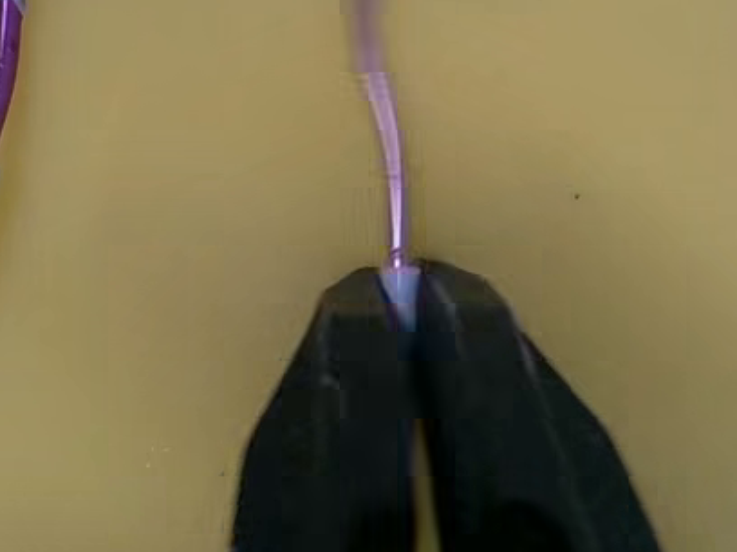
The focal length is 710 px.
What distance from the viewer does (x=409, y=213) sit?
98 mm

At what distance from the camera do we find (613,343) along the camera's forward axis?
0.323ft

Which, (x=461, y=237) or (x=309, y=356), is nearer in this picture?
(x=309, y=356)

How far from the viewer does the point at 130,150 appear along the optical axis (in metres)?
0.097

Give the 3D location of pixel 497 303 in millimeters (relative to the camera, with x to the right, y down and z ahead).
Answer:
(15, 3, 84)

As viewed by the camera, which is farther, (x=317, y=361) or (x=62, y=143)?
(x=62, y=143)

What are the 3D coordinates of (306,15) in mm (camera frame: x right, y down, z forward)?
(-9, -38, 101)

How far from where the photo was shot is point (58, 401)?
0.093m

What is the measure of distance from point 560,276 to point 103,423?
64mm

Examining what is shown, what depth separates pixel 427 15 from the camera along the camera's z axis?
102 mm

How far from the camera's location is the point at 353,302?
0.284ft

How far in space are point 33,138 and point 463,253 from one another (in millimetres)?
62

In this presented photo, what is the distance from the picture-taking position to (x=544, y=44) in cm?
10.3

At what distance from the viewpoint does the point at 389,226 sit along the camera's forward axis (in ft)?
0.321

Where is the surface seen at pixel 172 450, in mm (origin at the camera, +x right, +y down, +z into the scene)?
(-26, 22, 93)

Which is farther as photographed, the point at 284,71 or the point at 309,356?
the point at 284,71

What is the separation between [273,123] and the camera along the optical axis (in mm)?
99

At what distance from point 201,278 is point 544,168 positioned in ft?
0.165

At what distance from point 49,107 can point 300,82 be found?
3.6 cm

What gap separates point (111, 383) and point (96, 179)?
0.028 m

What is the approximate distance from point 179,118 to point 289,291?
2.9cm
